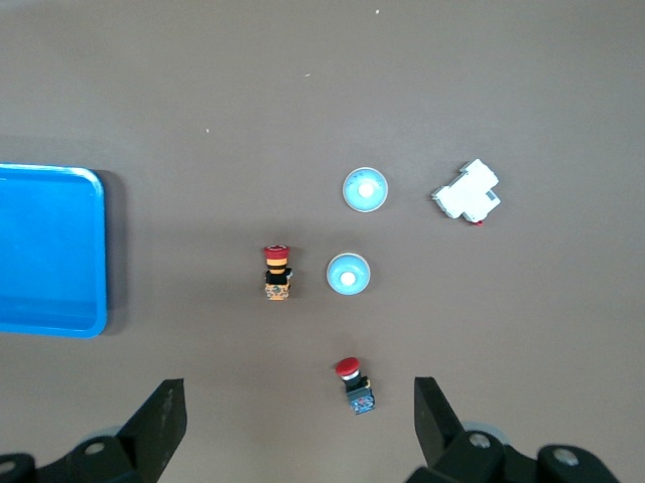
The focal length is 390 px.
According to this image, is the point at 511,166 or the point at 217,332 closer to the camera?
the point at 511,166

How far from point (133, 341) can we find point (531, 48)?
73.8cm

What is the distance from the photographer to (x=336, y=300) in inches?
23.48

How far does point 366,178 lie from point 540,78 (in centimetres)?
27.7

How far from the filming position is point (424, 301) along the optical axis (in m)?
0.59

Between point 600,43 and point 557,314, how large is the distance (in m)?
0.38

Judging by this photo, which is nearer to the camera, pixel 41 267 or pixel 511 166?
pixel 511 166

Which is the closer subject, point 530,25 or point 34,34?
point 530,25

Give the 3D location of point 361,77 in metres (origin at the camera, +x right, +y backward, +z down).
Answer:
(0.052, -0.551, -0.234)

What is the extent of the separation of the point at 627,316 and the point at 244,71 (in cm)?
66.2

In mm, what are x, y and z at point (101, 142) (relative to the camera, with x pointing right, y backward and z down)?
(-341, -590, -154)

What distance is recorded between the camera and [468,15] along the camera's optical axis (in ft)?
1.73

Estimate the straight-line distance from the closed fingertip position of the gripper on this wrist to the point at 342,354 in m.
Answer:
0.46

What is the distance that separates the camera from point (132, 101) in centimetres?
57.8

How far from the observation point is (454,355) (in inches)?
23.37

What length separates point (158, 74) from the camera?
0.57 meters

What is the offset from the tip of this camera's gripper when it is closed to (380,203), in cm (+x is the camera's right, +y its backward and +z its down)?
(8.9, -38.5, -11.5)

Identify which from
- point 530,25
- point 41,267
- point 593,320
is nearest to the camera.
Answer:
point 530,25

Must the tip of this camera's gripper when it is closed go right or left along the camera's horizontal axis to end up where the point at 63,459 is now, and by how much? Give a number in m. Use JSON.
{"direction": "left", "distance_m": 0.058}

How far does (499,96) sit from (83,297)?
702 mm

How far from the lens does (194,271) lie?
60.6cm

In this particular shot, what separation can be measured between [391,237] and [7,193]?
0.60 meters

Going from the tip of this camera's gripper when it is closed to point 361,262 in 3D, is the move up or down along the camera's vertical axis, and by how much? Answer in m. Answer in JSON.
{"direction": "up", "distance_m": 0.032}

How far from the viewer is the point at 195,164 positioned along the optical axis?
58.4cm

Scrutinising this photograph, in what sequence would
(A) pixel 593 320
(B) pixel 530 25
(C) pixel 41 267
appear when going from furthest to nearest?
(C) pixel 41 267
(A) pixel 593 320
(B) pixel 530 25

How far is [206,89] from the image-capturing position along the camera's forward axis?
0.57m

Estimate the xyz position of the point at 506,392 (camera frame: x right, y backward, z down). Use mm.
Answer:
(279, -595, 231)
